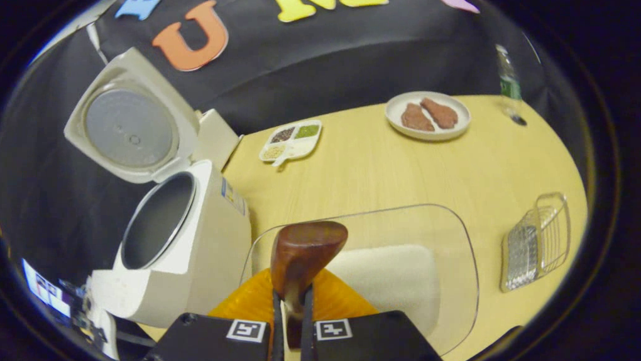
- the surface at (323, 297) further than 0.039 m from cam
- yes
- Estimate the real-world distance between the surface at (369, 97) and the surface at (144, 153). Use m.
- 0.637 m
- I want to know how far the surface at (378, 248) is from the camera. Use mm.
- 248 mm
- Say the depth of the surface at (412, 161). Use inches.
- 13.4 in
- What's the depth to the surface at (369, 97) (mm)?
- 601 mm
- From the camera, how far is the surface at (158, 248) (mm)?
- 158 mm
